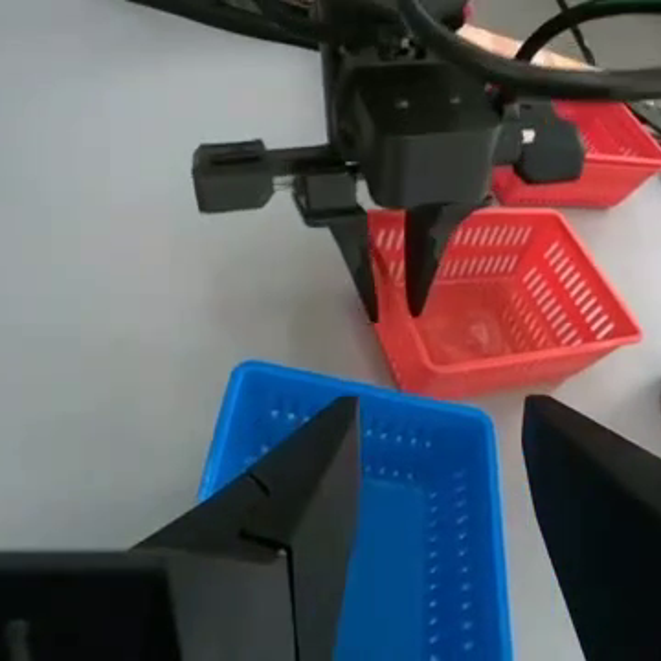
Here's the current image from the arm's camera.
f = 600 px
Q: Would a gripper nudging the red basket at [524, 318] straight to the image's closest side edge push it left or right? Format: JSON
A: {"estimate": "right"}
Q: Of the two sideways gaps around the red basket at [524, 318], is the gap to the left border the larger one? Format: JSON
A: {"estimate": "yes"}
